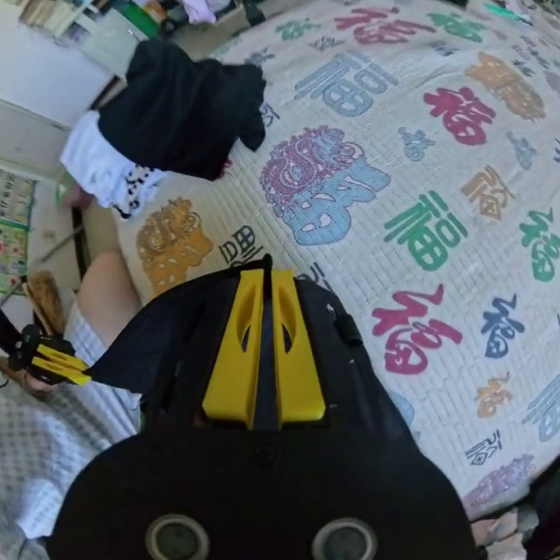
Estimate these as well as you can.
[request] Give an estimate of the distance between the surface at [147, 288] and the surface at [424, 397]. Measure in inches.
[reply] approximately 19.3 in
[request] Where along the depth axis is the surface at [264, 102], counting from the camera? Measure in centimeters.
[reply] approximately 34.0 cm
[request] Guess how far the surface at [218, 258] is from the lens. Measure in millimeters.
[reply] approximately 351 mm
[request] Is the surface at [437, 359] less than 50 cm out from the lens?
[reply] yes
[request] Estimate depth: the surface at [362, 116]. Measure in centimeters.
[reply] approximately 28.6 cm
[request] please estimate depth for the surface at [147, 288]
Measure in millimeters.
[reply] approximately 399 mm
